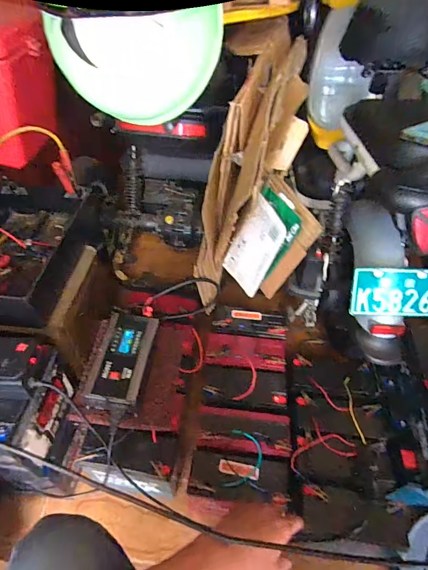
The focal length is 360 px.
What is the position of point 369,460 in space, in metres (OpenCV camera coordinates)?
(0.290, 0.327, 0.674)

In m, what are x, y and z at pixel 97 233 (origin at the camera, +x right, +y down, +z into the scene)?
(-0.367, -0.162, 1.138)

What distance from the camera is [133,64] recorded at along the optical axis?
1.838ft

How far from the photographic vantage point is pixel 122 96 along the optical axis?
590 mm

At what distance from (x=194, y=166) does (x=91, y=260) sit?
0.44 m

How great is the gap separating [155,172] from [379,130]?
61.8 centimetres

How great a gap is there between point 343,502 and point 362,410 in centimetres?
18.7

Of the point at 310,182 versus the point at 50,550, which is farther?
the point at 310,182

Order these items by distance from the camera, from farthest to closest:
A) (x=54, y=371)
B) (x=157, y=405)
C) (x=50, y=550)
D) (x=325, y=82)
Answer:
(x=325, y=82)
(x=157, y=405)
(x=54, y=371)
(x=50, y=550)

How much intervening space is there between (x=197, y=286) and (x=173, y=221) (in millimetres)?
301

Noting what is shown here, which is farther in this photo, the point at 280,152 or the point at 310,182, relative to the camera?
the point at 310,182

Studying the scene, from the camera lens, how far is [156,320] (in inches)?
30.05

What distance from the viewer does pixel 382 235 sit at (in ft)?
2.45

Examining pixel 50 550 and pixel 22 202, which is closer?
pixel 50 550

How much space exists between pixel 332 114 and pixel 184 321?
723 millimetres

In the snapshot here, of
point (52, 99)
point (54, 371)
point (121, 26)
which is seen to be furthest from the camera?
point (52, 99)

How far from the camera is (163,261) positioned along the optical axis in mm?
1163

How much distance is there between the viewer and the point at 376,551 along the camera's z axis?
0.61 meters

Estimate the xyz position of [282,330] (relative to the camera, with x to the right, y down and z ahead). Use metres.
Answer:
(0.165, 0.109, 0.873)

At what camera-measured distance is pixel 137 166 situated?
1051 millimetres

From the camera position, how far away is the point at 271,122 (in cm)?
63.1

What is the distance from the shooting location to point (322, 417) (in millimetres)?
730

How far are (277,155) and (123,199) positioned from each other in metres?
0.55
